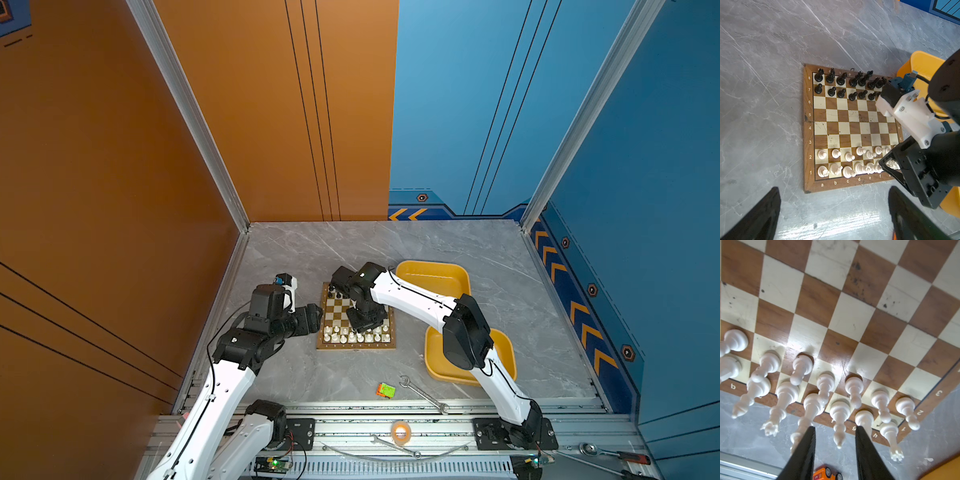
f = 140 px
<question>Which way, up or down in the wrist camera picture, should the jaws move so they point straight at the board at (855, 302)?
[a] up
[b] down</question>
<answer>a</answer>
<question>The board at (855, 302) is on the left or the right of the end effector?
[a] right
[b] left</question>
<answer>a</answer>
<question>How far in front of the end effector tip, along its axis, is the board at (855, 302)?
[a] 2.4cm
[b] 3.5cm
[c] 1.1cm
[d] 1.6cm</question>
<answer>b</answer>
